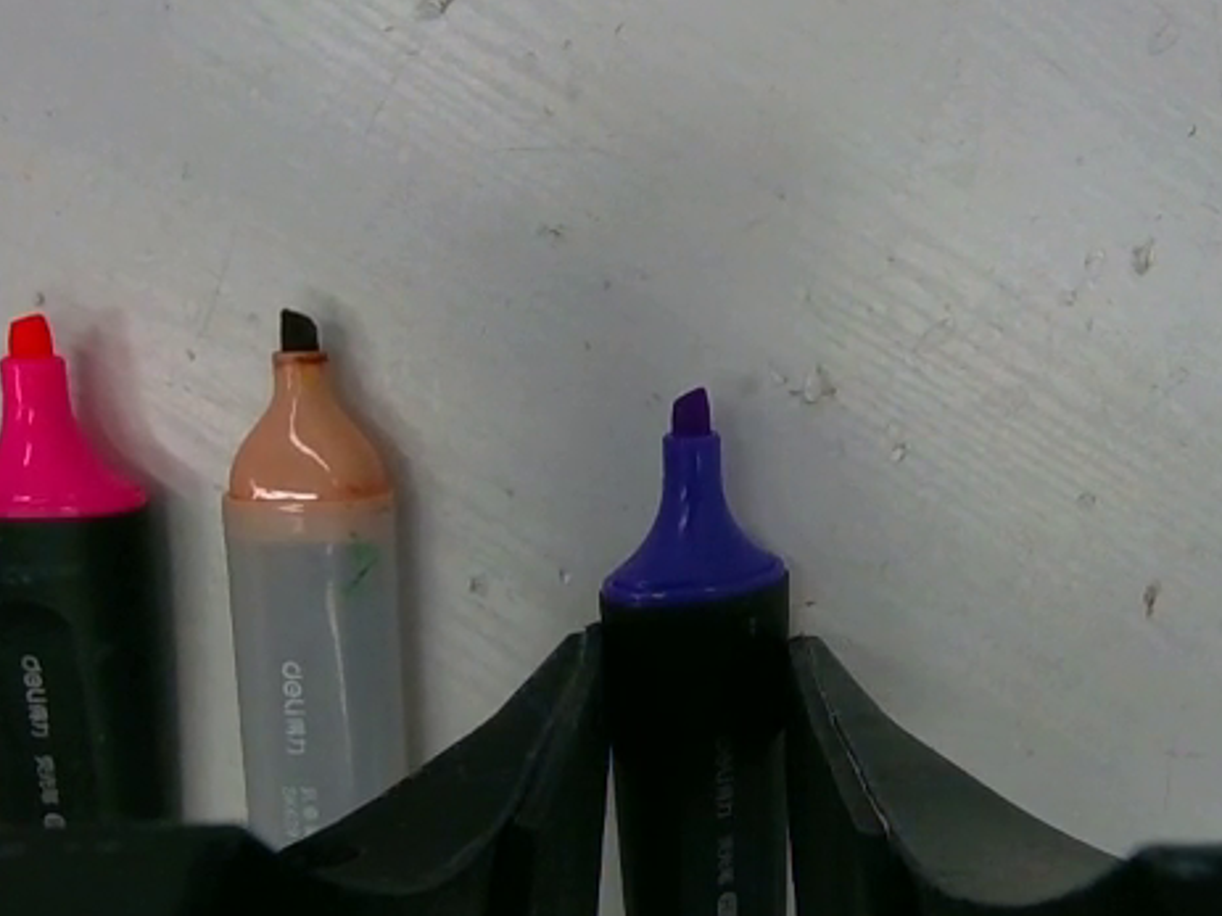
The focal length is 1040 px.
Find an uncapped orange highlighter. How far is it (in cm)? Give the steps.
Pixel: (315, 592)
Opposite edges: (230, 581), (396, 567)
Size in the image = √((396 − 230)² + (581 − 567)²) = 167 px
Actual size ≈ 2.3 cm
Depth = focal length × actual size / size in the image = 1040 × 2.3 / 167 = 14.3 cm
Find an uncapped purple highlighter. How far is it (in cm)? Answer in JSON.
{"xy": [695, 777], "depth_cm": 14.3}
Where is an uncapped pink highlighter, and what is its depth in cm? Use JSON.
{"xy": [51, 592], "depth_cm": 14.0}
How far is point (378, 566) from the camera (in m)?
0.14
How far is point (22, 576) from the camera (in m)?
0.14
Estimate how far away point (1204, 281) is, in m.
0.14
